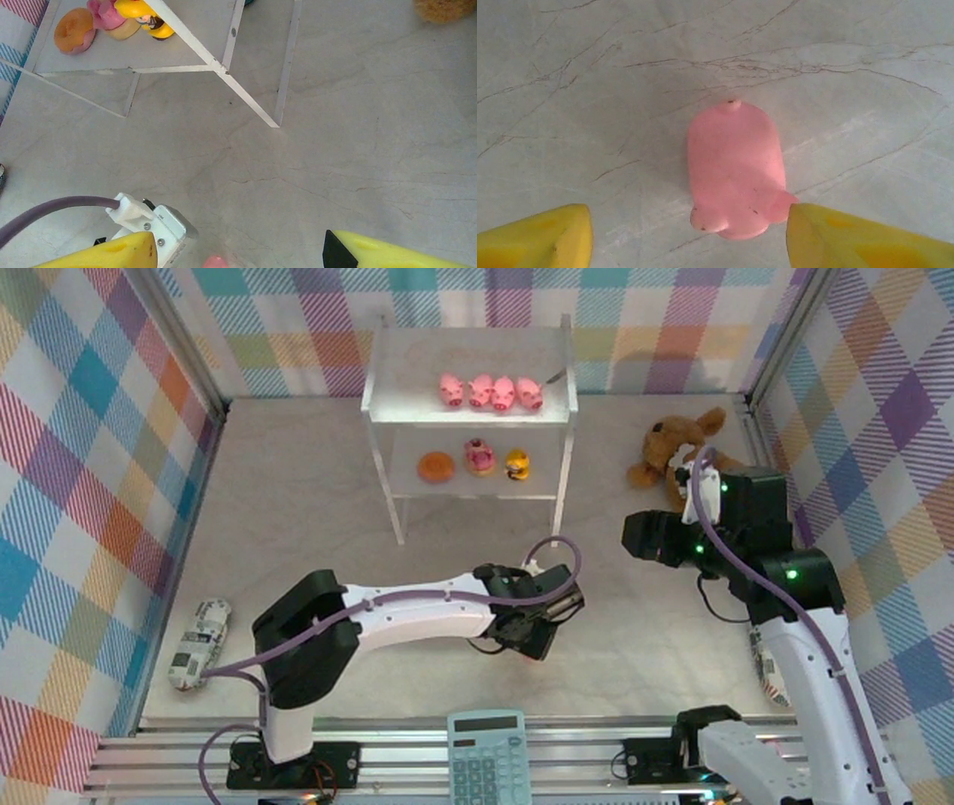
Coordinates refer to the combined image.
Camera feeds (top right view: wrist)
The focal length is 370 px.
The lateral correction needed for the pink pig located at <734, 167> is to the right.
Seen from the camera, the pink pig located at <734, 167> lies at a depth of 4.6 inches.
